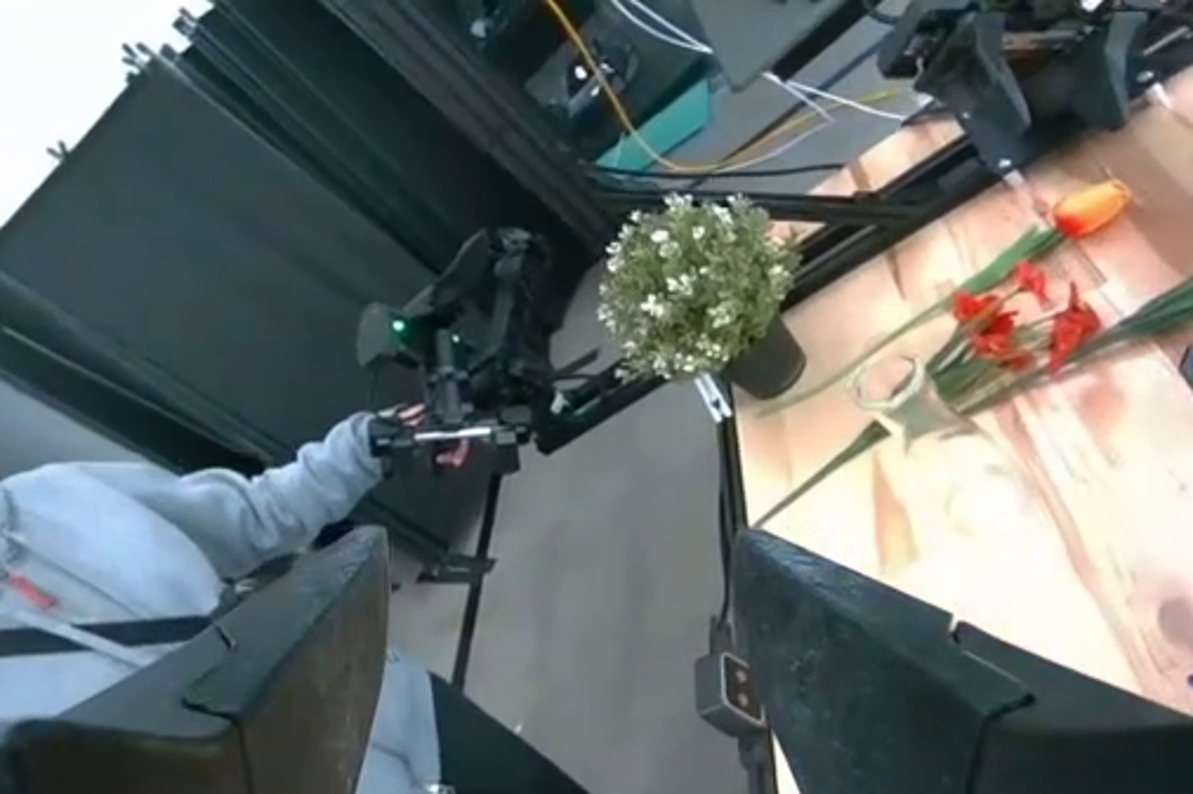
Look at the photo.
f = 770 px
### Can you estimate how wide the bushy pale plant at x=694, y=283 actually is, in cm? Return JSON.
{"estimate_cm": 16.4}

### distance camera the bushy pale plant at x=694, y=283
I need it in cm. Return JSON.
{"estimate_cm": 64.4}

